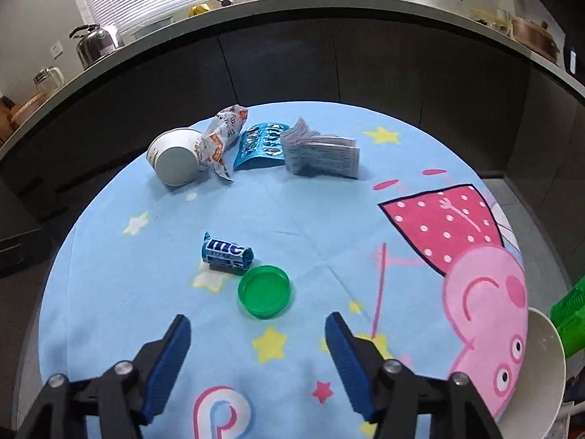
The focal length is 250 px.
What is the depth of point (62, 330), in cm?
19.4
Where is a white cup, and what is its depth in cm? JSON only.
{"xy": [171, 155], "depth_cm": 25.8}
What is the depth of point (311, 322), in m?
0.160
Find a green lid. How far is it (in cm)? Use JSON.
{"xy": [264, 288], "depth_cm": 18.0}
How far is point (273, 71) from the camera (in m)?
0.628
